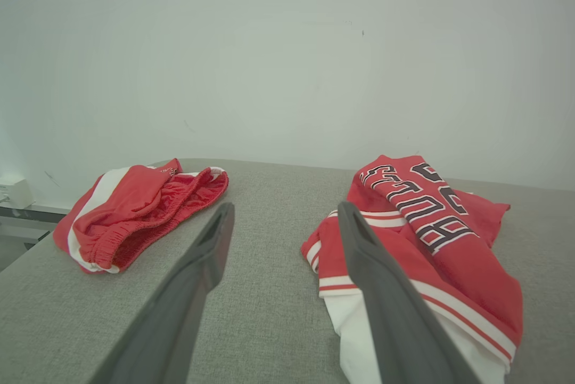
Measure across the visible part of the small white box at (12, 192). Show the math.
Physical span ≈ 10.7 cm
Edge pixels: (5, 176), (19, 208)
Apparent span = √((19 − 5)² + (208 − 176)²) = 35 px
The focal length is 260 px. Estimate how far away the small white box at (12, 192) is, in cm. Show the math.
Depth = focal length × physical span / apparent span = 260 × 10.7 / 35 = 79.5 cm
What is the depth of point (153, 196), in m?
0.310
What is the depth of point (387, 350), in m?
0.064
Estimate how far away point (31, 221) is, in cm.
80.4
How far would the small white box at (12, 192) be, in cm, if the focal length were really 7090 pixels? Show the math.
Depth = focal length × physical span / apparent span = 7090 × 10.7 / 35 = 2167.5 cm
